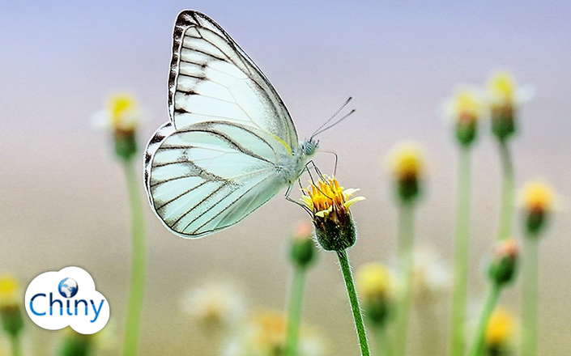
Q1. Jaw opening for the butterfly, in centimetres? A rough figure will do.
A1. 3 cm

